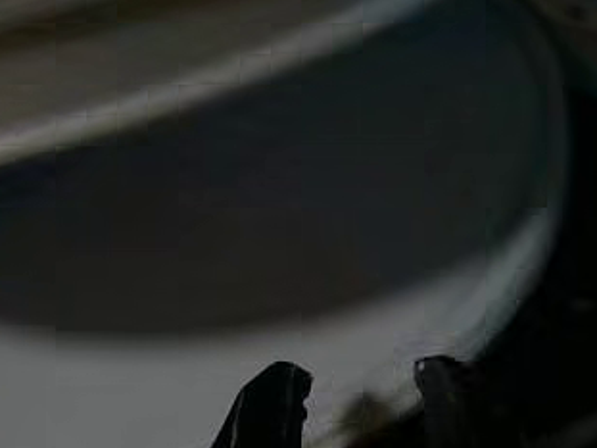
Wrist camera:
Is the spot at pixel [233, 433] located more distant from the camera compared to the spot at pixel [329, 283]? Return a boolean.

False

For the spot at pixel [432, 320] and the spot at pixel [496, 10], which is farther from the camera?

The spot at pixel [496, 10]

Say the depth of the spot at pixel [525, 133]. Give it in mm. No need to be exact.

185 mm

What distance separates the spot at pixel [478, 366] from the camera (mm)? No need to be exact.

150 mm

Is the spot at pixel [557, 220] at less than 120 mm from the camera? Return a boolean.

False

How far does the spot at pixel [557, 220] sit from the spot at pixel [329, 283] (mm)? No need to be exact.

53 mm

